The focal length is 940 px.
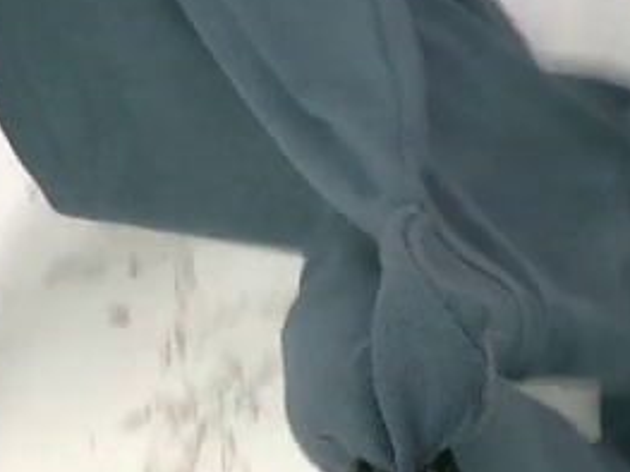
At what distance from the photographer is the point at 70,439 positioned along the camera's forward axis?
1.499 feet

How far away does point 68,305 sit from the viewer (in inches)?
19.10

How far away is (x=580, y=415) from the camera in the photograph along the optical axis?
36.8 cm

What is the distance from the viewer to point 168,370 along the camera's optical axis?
454mm

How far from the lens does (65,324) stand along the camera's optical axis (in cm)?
48.2

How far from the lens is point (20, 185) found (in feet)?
1.71

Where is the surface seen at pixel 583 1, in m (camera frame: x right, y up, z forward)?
(0.130, 0.113, 0.454)

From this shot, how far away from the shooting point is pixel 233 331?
1.476ft

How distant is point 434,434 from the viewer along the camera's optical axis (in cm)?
13.3

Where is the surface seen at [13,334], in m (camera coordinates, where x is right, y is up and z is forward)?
(-0.151, -0.051, 0.489)

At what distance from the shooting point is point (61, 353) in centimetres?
47.6

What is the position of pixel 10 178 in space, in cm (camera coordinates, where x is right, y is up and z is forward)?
(-16.1, 2.9, 52.5)
